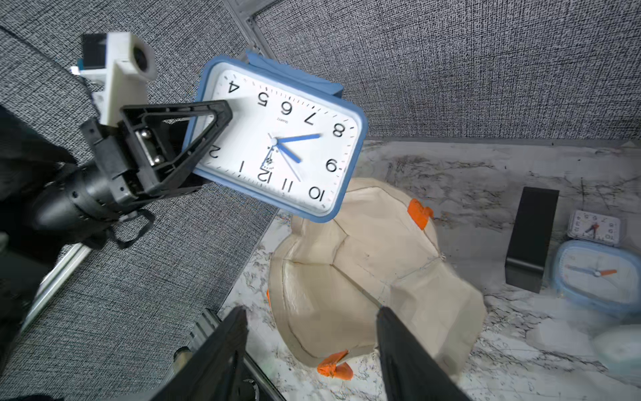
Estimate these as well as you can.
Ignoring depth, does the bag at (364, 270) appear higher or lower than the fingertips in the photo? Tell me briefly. In the photo, the bag at (364, 270) appears higher than the fingertips.
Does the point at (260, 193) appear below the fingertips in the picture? No.
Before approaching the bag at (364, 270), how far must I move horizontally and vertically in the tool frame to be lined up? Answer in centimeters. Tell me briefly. It's 11.5 centimetres to the right and 28.2 centimetres down.
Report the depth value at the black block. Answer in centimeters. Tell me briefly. 35.0 centimetres from the camera.
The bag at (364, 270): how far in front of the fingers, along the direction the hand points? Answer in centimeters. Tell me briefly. 32.1 centimetres in the pointing direction.
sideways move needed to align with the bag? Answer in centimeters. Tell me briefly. Looks like 11.5 centimetres to the right.
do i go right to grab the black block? yes
